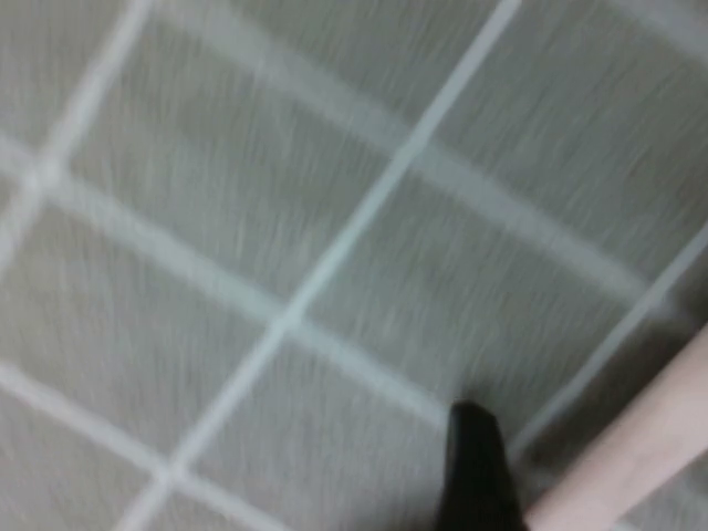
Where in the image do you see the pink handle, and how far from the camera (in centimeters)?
[637, 448], 10.5 centimeters

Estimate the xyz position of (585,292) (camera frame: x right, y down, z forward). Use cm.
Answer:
(4.0, 0.2, 11.6)

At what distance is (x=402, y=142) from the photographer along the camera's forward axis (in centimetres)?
11.1

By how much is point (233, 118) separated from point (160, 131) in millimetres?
12

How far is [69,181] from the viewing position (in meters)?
0.115

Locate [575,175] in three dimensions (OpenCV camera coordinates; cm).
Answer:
(3.7, -1.7, 11.1)

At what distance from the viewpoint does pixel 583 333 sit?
11.8cm

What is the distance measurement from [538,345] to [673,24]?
56 mm

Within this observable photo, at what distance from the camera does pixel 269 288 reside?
11.8 centimetres

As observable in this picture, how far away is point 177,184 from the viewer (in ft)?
0.375

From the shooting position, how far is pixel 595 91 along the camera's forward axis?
0.108 metres

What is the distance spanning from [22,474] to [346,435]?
2.45 inches

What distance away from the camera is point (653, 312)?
117 mm

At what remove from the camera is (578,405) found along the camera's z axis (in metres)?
0.122

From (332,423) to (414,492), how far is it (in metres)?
0.021
